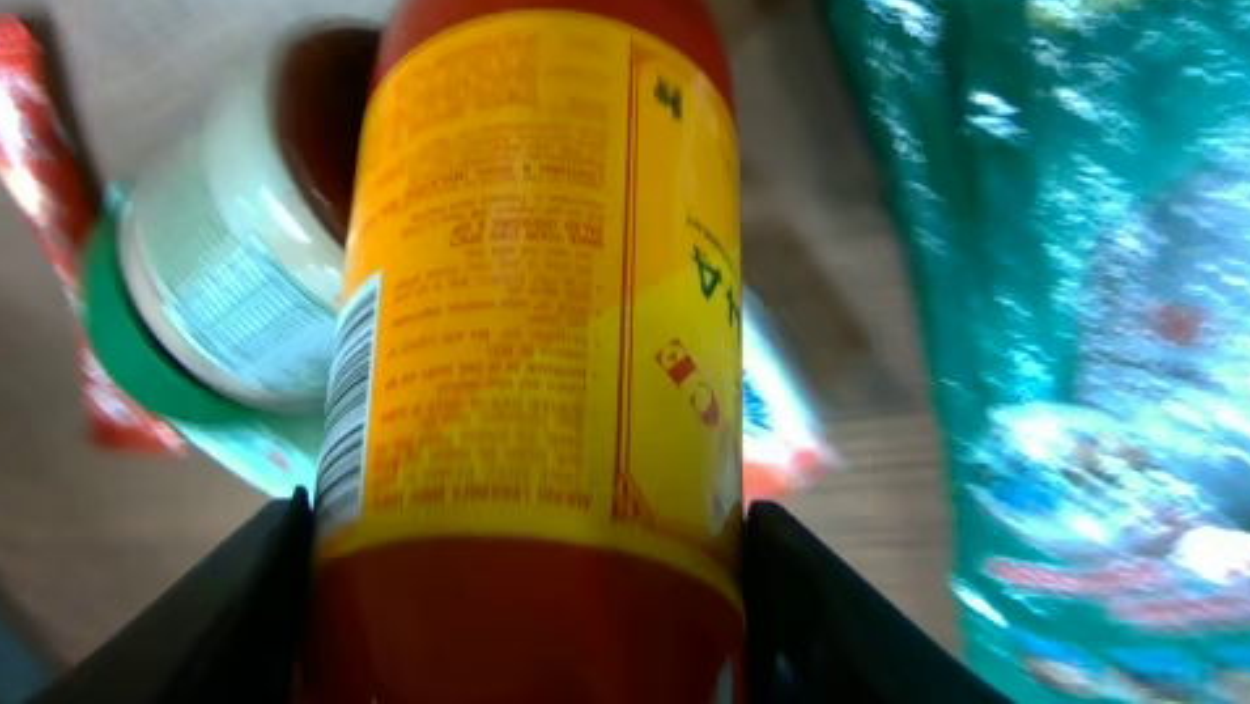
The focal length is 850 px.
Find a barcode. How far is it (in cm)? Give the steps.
Pixel: (356, 323)
Edge pixels: (336, 525), (357, 291)
Span in the image = √((357 − 336)² + (525 − 291)²) = 235 px
Real span ≈ 2.5 cm
Depth = focal length × real span ÷ span in the image = 850 × 2.5 ÷ 235 = 9.0 cm
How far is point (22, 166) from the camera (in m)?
0.249
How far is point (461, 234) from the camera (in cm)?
8.6
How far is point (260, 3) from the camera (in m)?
0.210
